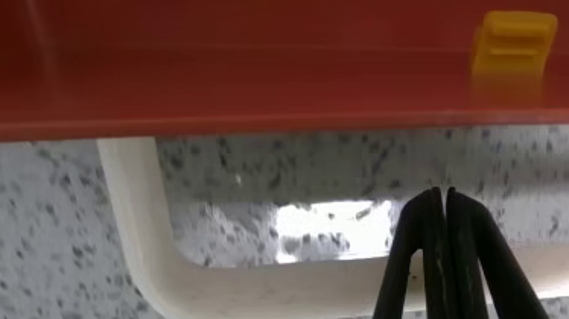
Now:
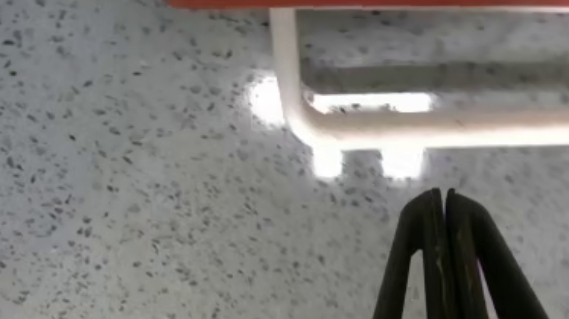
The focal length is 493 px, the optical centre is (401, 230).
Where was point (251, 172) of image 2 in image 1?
out of view
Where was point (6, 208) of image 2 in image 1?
out of view
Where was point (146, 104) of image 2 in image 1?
out of view
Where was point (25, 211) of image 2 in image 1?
out of view
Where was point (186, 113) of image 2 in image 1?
out of view
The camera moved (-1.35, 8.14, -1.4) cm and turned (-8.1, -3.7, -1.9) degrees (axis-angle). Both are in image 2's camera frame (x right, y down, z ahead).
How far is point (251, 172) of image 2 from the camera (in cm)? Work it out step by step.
Same point in image 1: out of view, so can't triangulate
Depth by eye ≈ 20.3 cm
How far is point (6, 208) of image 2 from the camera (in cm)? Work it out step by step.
Same point in image 1: out of view, so can't triangulate
Depth by eye ≈ 19.4 cm
